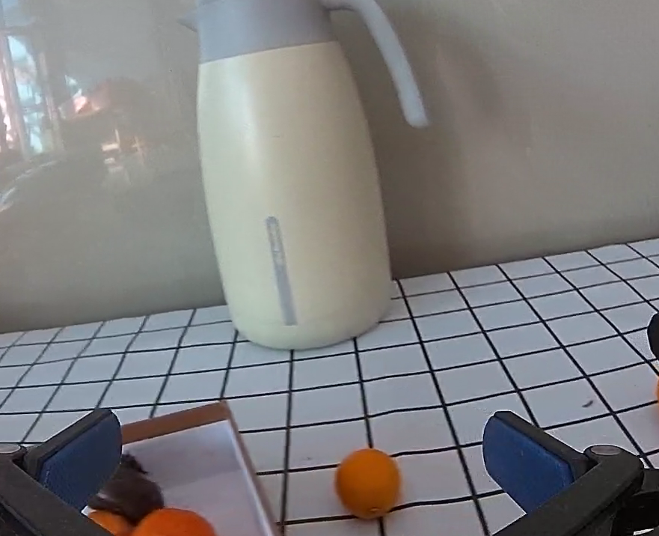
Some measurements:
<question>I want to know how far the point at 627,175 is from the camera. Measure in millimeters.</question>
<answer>The camera is 523 millimeters from the point at 627,175.</answer>
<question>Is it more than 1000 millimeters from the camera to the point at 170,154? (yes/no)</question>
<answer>no</answer>
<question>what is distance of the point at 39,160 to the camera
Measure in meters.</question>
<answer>Depth: 0.51 meters.</answer>
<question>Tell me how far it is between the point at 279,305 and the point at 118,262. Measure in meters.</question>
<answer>Estimated: 0.23 meters.</answer>
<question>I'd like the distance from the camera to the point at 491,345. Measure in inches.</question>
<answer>About 15 inches.</answer>
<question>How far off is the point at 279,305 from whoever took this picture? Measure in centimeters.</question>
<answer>The point at 279,305 sits about 40 centimeters away.</answer>
